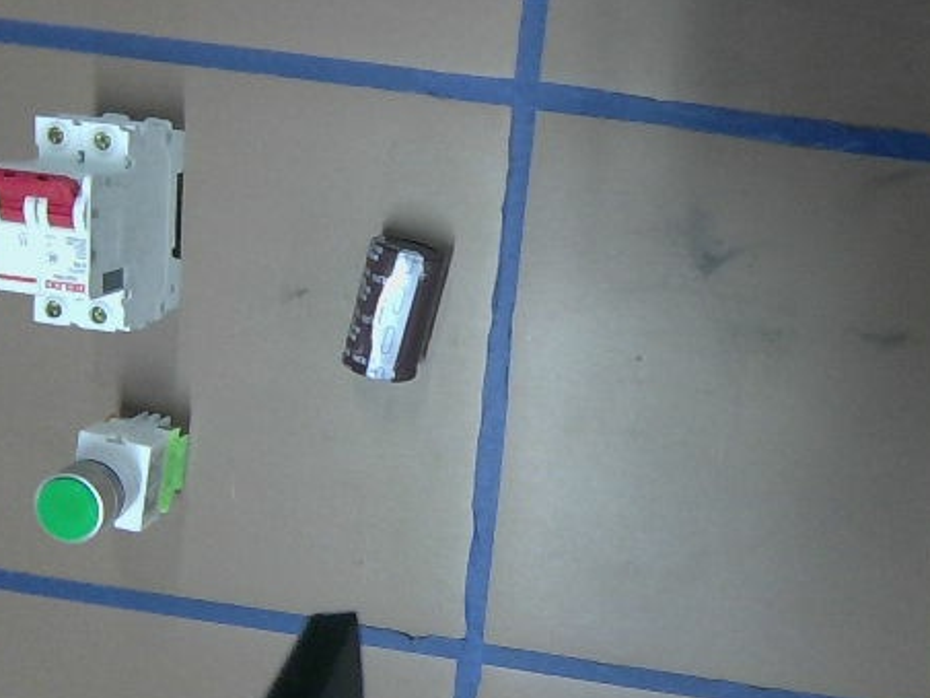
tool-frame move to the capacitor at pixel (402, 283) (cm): left 7.5, up 3.8, forward 20.1
